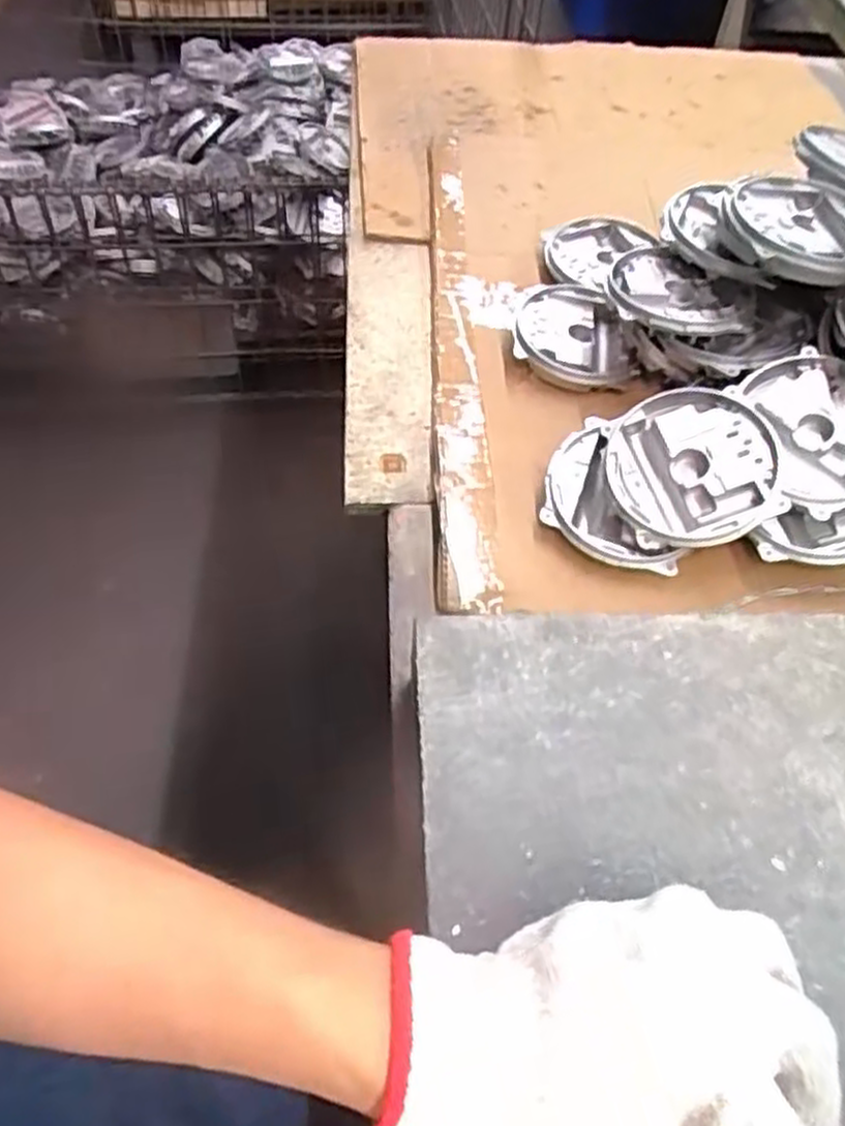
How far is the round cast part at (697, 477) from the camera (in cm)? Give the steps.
Endpoints: (603, 468), (778, 468)
Physical span ≈ 11.4 cm
Span in pixels = 778 - 603 = 175 px
Focal length ≈ 830 px
Distance = focal length · physical span / span in pixels = 830 · 11.4 / 175 = 54.1 cm
